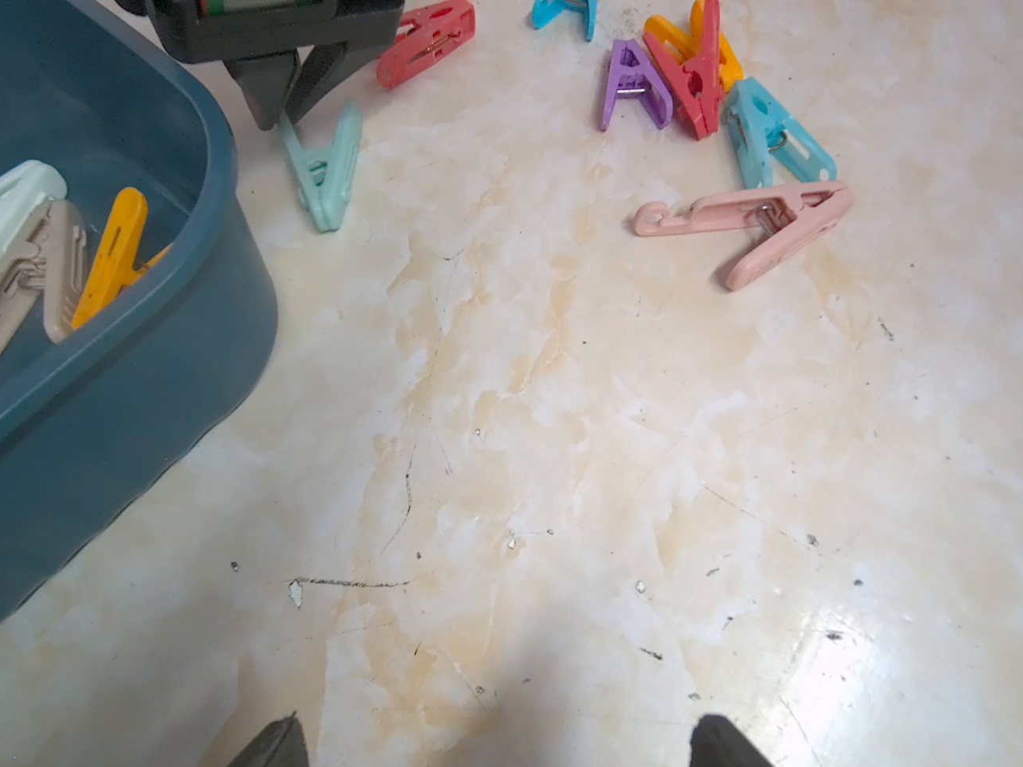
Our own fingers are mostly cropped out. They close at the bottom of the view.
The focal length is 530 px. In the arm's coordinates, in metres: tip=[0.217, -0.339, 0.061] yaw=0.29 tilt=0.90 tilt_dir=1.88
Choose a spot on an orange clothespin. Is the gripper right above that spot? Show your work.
Orange clothespin: at (117, 267)
Where the gripper would land: (489, 743)
Error right in the image ≈ -0.123 m
Error up in the image ≈ 0.134 m
Image right, in the arm's axes = (cos(yaw), sin(yaw)) = (cos(0.29), sin(0.29)) = (0.958, 0.286)
Image up, in the arm's axes = (-sin(yaw), cos(yaw)) = (-0.286, 0.958)
Move = error right × image right + error up × image up = -0.123 × (0.958, 0.286) + 0.134 × (-0.286, 0.958) = (-0.156, 0.093) m
Target = tip + move = (0.217, -0.339) + (-0.156, 0.093) = (0.061, -0.246) m
Length of the move = √((-0.156)² + 0.093²) = 0.182 m
Lined up (within 0.02 m)? 0.182 ≥ 0.02, so no
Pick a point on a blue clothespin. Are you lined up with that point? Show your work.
Blue clothespin: at (769, 132)
Where the gripper would land: (489, 743)
Error right in the image ≈ 0.114 m
Error up in the image ≈ 0.205 m
Image right, in the arm's axes = (cos(yaw), sin(yaw)) = (cos(0.29), sin(0.29)) = (0.958, 0.286)
Image up, in the arm's axes = (-sin(yaw), cos(yaw)) = (-0.286, 0.958)
Move = error right × image right + error up × image up = 0.114 × (0.958, 0.286) + 0.205 × (-0.286, 0.958) = (0.051, 0.229) m
Target = tip + move = (0.217, -0.339) + (0.051, 0.229) = (0.268, -0.110) m
Length of the move = √(0.051² + 0.229²) = 0.235 m
Lined up (within 0.02 m)? 0.235 ≥ 0.02, so no
